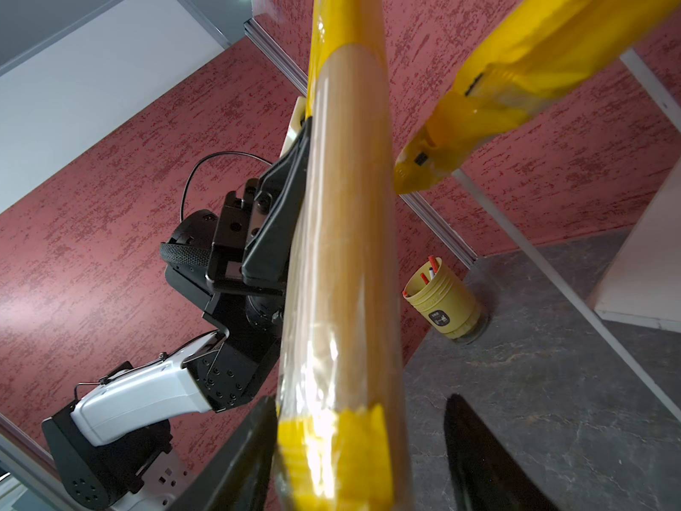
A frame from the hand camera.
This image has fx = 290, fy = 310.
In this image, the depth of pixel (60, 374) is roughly 67.1 cm.
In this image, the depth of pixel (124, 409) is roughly 32.7 cm.
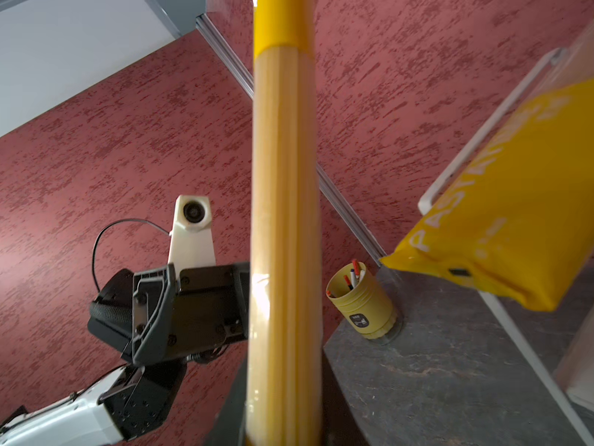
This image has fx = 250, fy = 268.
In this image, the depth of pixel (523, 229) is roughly 11.2 cm.
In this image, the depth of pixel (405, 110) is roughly 51.4 cm.
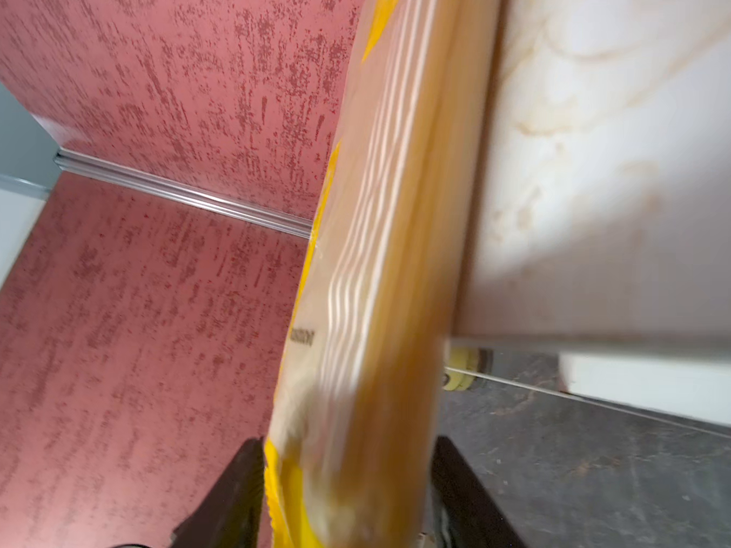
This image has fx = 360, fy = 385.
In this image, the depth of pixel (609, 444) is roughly 41.7 cm.
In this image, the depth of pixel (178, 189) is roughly 81.7 cm.
